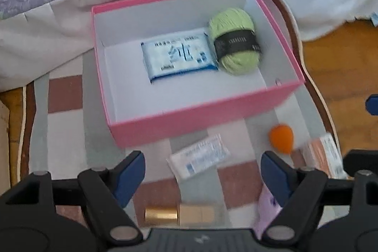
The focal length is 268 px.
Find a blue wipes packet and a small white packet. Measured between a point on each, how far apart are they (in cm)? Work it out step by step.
Blue wipes packet: at (180, 59), depth ≈ 45.9 cm
Small white packet: at (199, 161), depth ≈ 38.1 cm
Gap in the image plane ≈ 16.1 cm
Depth gap = 45.9 - 38.1 = 7.8 cm
Straight-line distance = √(gap in the image plane² + depth gap²) = √(16.1² + 7.8²) = 17.9 cm
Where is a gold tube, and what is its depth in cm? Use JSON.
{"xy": [162, 215], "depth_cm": 33.2}
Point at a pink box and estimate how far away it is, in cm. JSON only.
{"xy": [205, 120], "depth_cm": 38.1}
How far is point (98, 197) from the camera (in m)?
0.076
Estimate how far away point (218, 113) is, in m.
0.377
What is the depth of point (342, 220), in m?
0.061
